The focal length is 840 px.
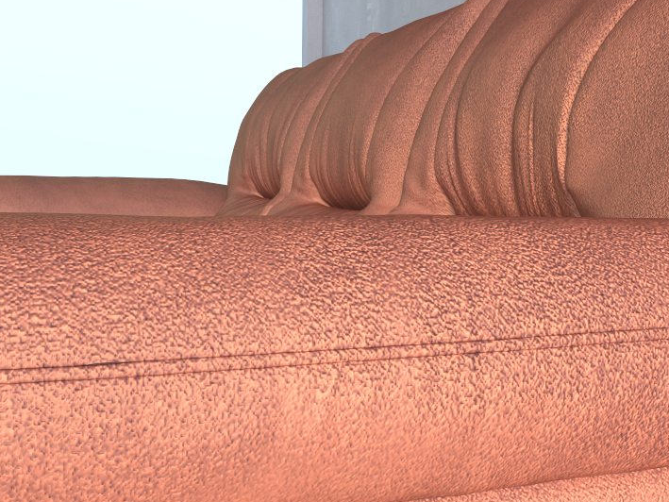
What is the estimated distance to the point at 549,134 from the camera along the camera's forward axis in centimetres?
90

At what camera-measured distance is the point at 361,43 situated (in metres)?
1.74

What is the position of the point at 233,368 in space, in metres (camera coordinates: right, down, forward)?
(-0.04, 0.05, 0.35)

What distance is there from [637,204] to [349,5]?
3.81 m

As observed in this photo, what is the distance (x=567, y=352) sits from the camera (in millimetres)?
410

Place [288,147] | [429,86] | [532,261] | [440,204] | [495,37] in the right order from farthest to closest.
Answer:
[288,147] > [429,86] > [440,204] > [495,37] > [532,261]

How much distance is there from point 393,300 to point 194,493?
12 cm

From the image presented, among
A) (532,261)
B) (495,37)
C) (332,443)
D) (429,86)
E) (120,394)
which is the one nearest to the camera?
(120,394)

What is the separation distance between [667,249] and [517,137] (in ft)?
1.75

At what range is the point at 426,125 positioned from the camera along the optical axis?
1187mm

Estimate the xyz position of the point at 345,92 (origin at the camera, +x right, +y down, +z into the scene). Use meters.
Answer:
(0.02, -0.29, 1.54)

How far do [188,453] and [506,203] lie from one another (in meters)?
0.75

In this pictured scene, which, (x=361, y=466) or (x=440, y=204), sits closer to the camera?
(x=361, y=466)

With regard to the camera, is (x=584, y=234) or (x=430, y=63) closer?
(x=584, y=234)

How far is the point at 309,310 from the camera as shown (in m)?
0.37

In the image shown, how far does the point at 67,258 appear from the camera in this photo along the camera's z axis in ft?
1.17

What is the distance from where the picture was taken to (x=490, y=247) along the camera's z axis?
0.43 meters

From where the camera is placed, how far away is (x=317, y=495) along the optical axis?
387 millimetres

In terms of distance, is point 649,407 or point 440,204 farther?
point 440,204

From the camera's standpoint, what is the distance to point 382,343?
38cm

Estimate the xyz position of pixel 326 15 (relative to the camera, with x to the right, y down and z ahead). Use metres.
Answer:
(-0.04, -1.31, 4.69)

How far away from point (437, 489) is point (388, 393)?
0.07m

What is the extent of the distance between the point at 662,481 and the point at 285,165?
1.41m
